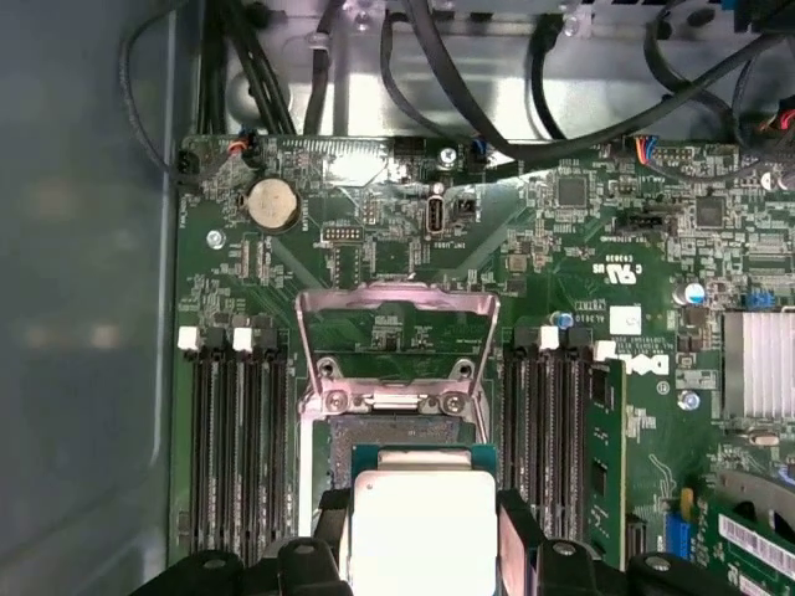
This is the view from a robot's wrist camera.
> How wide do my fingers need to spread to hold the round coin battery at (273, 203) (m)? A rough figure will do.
Something like 0.02 meters.
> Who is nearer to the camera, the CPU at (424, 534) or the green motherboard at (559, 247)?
Going with the CPU.
